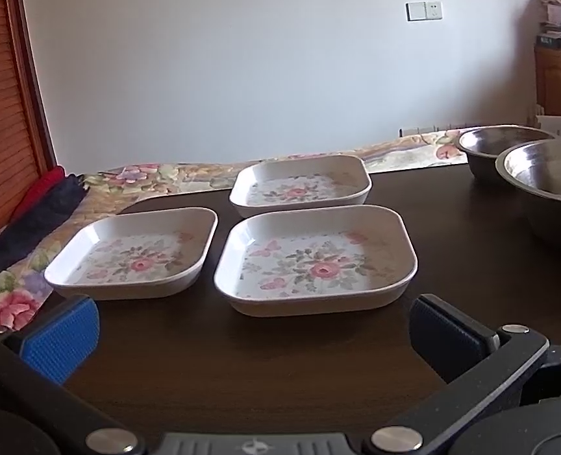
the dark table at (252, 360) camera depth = 1 ft
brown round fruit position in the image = can't see any brown round fruit
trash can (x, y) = trash can not visible
